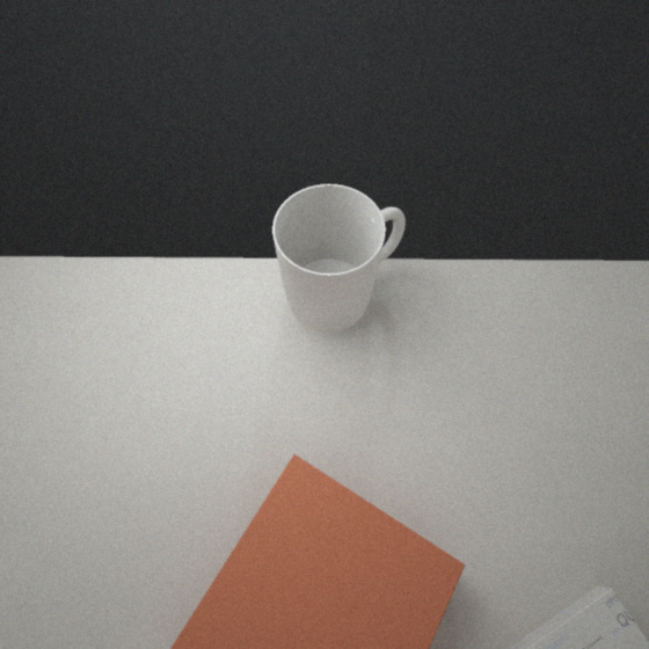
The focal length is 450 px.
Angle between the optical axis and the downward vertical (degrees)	26
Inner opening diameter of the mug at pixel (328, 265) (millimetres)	84
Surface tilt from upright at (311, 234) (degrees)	2
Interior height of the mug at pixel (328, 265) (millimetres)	100
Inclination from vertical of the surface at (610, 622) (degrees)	90
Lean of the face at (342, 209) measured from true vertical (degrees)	1
